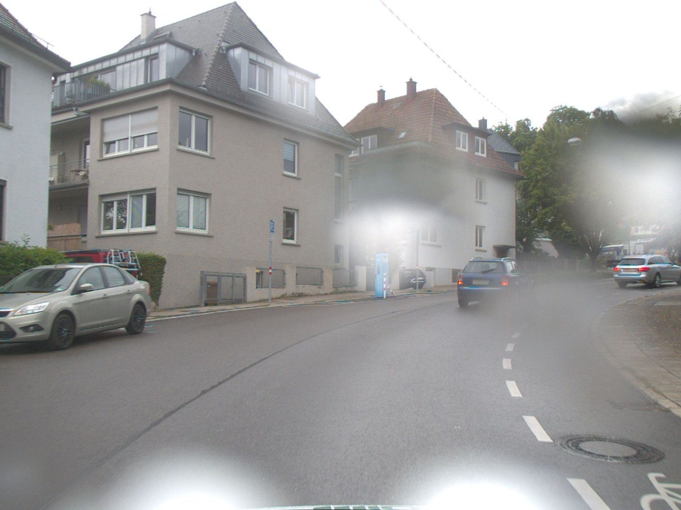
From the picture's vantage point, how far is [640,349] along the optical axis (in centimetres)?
1177

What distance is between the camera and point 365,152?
44.0 m

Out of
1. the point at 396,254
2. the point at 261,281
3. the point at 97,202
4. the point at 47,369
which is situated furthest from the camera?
the point at 396,254

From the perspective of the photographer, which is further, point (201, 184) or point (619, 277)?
point (619, 277)

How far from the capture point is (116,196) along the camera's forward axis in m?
27.7

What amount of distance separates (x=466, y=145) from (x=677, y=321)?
30670mm

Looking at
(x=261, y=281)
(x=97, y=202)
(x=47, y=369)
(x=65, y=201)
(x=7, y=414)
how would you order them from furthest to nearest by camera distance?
(x=65, y=201)
(x=261, y=281)
(x=97, y=202)
(x=47, y=369)
(x=7, y=414)

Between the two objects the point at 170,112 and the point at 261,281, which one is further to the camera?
the point at 261,281

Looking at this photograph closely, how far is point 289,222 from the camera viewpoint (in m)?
34.5

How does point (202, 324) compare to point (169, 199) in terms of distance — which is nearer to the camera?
point (202, 324)

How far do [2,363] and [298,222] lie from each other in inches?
871

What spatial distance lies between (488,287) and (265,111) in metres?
14.4

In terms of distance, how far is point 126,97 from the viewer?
88.2 ft

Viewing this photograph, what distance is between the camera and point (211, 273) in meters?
27.2

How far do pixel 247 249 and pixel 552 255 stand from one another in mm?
42033

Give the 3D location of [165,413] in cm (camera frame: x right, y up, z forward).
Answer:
(-170, -147, 667)

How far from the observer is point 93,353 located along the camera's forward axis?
11385mm

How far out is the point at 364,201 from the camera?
37.2 m

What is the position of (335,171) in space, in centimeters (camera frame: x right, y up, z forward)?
(-26, 400, 3448)

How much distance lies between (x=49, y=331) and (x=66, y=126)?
71.9 feet

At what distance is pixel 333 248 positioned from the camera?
112 ft

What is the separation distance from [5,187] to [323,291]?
1605 cm

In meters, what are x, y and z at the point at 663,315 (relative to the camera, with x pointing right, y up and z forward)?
(7.78, -1.40, 16.68)
